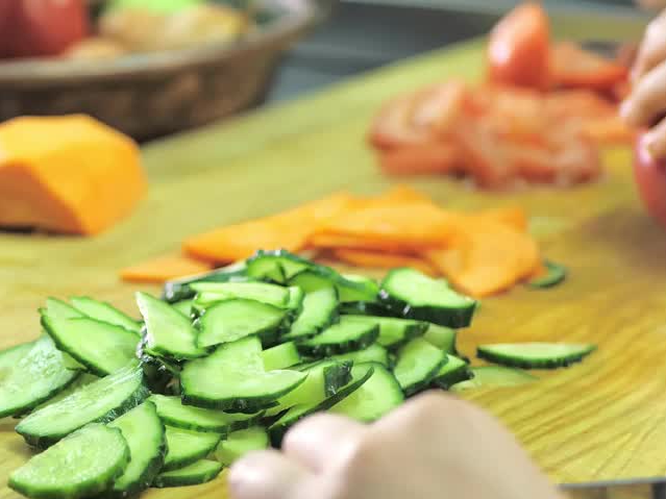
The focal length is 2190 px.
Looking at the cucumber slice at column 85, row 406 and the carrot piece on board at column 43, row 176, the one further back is the carrot piece on board.
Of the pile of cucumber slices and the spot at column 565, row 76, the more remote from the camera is the spot at column 565, row 76.
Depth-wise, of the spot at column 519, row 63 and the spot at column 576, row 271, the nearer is the spot at column 576, row 271.
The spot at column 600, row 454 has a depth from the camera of 69.9 cm.
